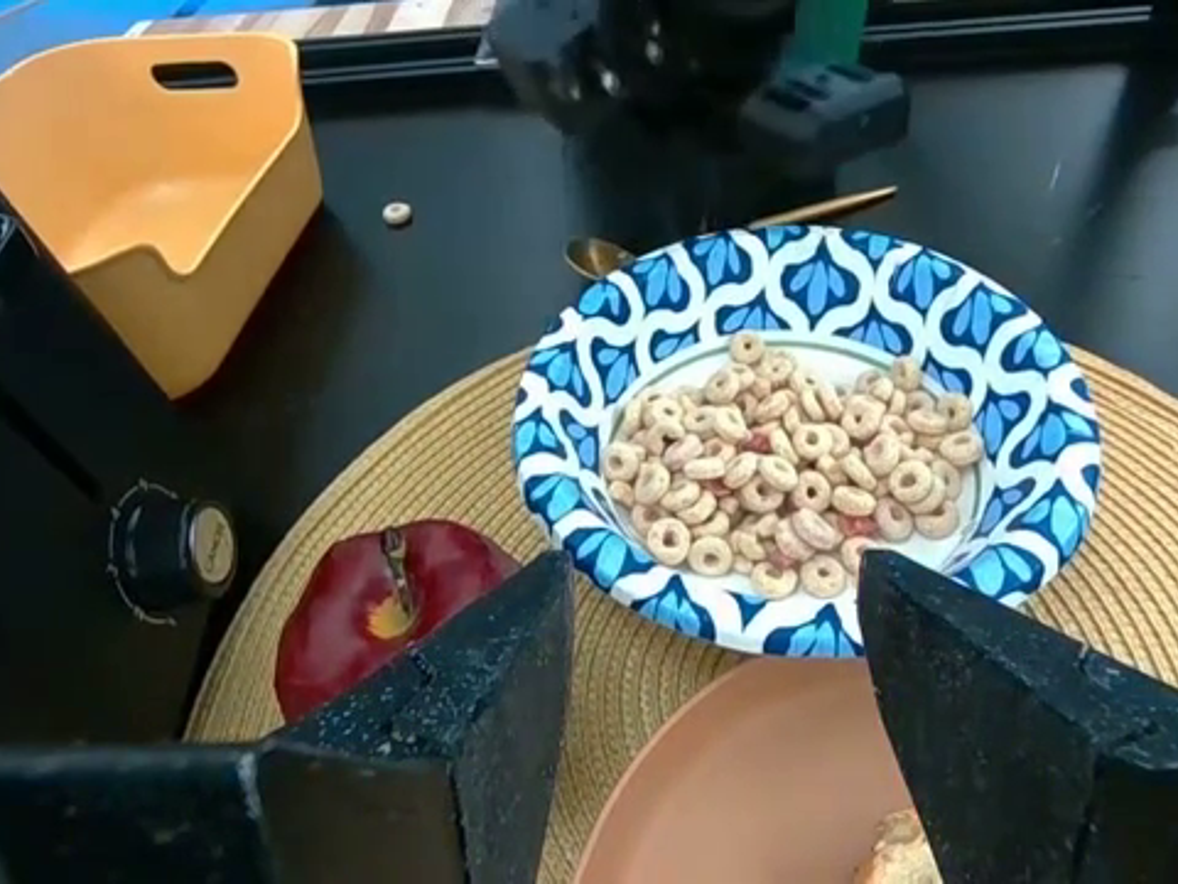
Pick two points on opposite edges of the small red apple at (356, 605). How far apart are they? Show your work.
Actual size ≈ 5.0 cm
Opposite edges: (278, 660), (470, 527)
Size in the image = √((470 − 278)² + (660 − 527)²) = 234 px
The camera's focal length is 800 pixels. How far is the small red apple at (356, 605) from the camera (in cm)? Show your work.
Distance from the camera = focal length × actual size / size in the image = 800 × 5.0 / 234 = 17.1 cm
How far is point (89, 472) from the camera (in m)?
0.203
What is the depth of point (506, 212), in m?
0.421
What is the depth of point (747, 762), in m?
0.218
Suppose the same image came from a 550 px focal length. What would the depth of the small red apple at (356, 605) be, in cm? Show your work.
Distance from the camera = focal length × actual size / size in the image = 550 × 5.0 / 234 = 11.8 cm
